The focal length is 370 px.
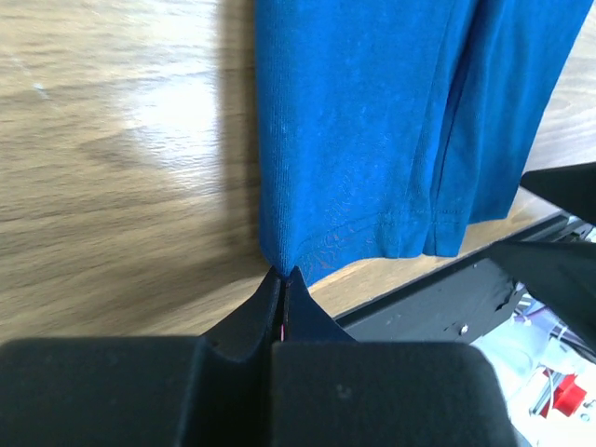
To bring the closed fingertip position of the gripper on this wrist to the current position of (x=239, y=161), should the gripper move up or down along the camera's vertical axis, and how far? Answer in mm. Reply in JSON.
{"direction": "up", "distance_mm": 42}

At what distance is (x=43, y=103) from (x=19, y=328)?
6.7 centimetres

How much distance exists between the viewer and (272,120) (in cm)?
12.2

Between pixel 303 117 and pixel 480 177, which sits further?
pixel 480 177

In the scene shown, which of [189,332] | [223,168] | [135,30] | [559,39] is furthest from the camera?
[559,39]

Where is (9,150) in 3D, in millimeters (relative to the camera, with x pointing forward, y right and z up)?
(86, -70, 19)

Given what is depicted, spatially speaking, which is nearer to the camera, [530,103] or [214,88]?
[214,88]

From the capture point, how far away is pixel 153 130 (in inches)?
4.10

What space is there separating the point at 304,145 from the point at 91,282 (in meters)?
0.085

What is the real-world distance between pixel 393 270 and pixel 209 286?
0.412ft

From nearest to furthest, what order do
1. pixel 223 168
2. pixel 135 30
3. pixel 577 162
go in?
1. pixel 135 30
2. pixel 223 168
3. pixel 577 162

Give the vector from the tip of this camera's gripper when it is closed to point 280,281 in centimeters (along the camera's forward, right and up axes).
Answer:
(-2.3, 0.0, 0.0)

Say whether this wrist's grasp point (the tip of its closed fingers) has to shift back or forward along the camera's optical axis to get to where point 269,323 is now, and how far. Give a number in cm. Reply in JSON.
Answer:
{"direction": "back", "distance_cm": 6.0}

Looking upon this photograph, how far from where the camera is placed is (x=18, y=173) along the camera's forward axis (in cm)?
9.0

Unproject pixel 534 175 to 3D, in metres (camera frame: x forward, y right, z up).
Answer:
(0.255, 0.165, 0.037)

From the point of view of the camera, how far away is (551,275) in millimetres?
190

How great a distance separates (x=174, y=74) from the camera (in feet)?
0.330

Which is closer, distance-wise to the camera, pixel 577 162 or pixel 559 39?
pixel 559 39

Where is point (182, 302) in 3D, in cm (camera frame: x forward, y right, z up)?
(13.9, -4.5, -2.8)

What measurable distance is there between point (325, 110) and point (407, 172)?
0.223 ft

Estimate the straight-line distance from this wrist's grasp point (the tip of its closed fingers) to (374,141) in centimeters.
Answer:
7.1

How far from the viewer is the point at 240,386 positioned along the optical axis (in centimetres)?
4.9

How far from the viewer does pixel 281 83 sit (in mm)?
117

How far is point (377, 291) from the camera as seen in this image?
0.228 metres

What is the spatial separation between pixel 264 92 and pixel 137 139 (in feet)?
0.137

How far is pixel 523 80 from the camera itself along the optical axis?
0.683 feet

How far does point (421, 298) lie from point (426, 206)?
92mm
